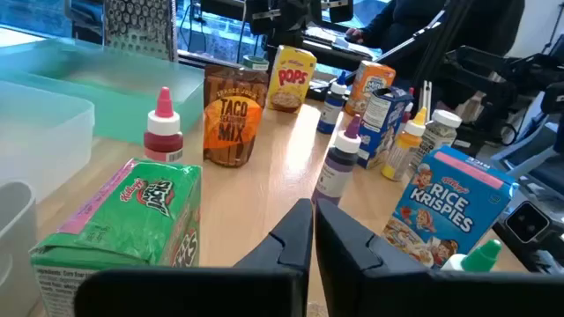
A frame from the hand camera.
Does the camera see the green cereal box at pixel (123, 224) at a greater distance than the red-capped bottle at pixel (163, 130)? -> No
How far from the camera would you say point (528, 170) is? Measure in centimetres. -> Point (528, 170) has a depth from the camera of 158.4 centimetres.
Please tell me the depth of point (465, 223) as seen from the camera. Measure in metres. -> From the lens, point (465, 223) is about 0.247 metres away.
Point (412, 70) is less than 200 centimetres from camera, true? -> Yes
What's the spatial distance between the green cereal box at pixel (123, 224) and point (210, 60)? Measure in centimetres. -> The estimated distance from point (210, 60) to the green cereal box at pixel (123, 224) is 72.3 centimetres.
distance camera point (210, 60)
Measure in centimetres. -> The distance from the camera to point (210, 60) is 75.7 centimetres.
